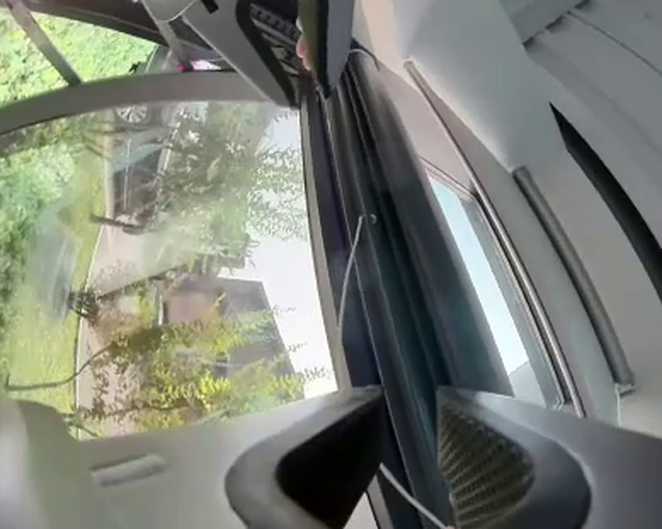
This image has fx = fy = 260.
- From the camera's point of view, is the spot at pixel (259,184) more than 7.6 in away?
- yes
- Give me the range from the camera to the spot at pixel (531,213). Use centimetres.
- roughly 61.5 cm
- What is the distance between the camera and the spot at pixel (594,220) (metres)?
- roughly 0.486 m
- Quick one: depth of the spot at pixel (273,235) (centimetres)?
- roughly 29.4 cm
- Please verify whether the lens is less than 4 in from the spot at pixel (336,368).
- no
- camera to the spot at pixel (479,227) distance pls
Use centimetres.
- roughly 75.6 cm
